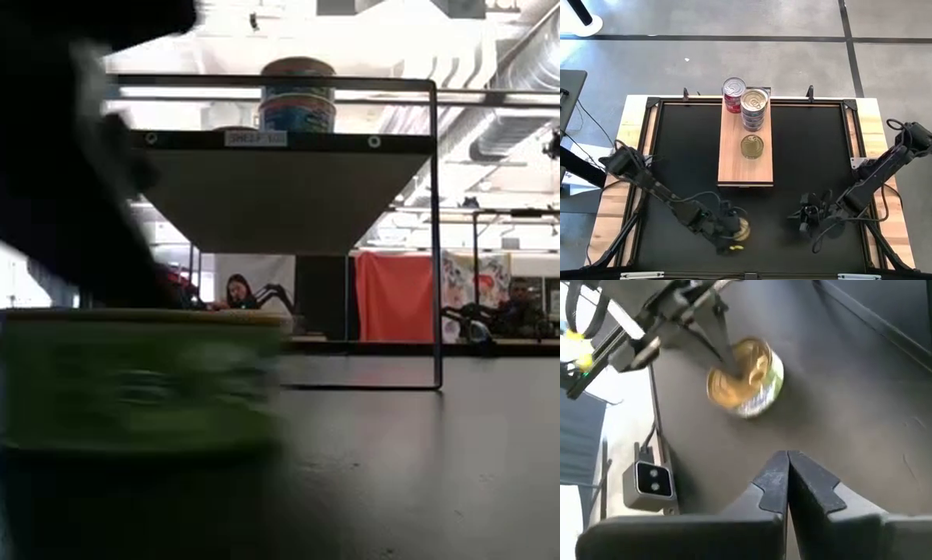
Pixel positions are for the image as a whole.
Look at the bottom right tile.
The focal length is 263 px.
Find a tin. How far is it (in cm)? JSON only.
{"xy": [747, 381], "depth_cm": 28.3}
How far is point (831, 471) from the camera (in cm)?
21.6
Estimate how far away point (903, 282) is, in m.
0.255
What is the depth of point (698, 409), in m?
0.353
